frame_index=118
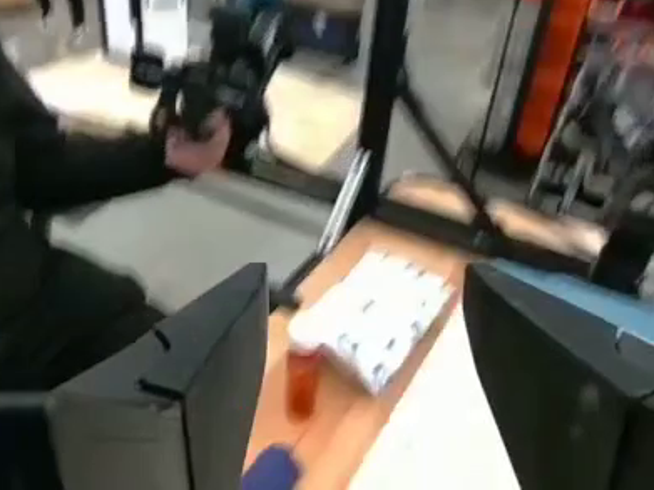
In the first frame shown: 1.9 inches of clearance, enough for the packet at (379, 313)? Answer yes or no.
no

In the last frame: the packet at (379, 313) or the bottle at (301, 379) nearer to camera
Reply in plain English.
In the depth comparison of the packet at (379, 313) and the bottle at (301, 379), the closer one is the bottle.

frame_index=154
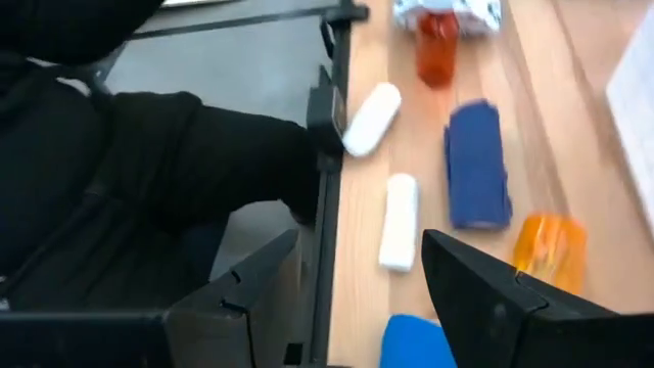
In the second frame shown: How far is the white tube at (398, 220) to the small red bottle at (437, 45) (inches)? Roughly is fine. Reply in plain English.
The Euclidean distance from the white tube at (398, 220) to the small red bottle at (437, 45) measures 7 inches.

